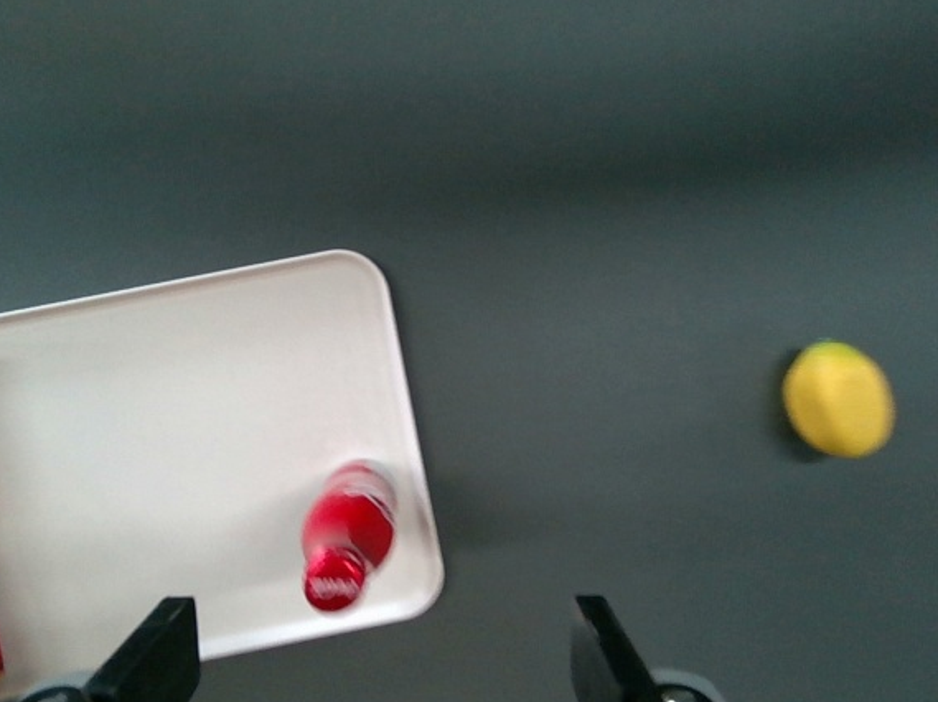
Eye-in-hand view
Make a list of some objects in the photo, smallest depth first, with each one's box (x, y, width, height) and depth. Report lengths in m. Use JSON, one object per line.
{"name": "red bottle", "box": [302, 461, 94, 150], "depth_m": 0.329}
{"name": "yellow lemon", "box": [783, 341, 112, 117], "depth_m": 0.428}

